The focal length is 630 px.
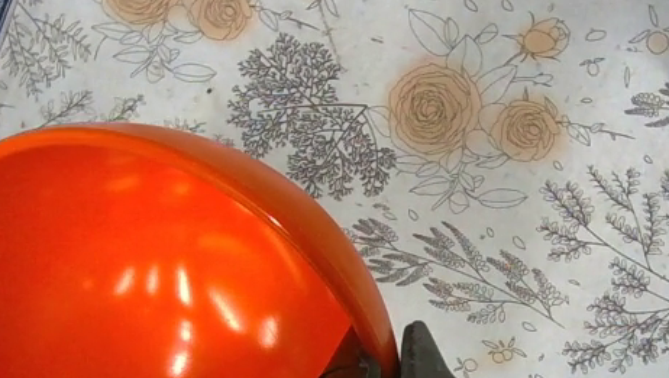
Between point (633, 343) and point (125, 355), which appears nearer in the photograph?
point (125, 355)

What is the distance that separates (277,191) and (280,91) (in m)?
0.179

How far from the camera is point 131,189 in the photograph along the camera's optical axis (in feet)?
0.498

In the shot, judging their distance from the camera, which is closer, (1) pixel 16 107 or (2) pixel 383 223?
(2) pixel 383 223

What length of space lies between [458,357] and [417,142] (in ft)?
0.314

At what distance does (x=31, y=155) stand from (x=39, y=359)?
0.197 ft

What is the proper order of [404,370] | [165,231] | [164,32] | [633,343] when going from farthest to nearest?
[164,32] → [633,343] → [165,231] → [404,370]

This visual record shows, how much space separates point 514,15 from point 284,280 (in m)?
0.175

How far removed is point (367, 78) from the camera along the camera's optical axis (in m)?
0.282

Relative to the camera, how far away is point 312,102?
287 millimetres

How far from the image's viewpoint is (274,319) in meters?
0.160

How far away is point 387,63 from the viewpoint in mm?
281

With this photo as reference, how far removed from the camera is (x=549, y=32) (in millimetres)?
267

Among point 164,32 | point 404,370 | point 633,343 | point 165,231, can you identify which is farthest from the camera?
point 164,32

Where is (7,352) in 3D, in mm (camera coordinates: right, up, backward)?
(-82, -41, -161)

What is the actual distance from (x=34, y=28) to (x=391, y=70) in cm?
17.1

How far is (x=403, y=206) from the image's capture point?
0.276m

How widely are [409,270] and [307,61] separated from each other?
10.3 centimetres

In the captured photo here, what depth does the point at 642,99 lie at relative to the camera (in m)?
0.257

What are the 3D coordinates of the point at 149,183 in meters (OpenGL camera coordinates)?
(-0.042, 0.001, -0.151)

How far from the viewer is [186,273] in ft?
0.542

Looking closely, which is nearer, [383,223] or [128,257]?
[128,257]

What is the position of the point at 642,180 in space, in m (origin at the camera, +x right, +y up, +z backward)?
(0.130, 0.004, -0.255)
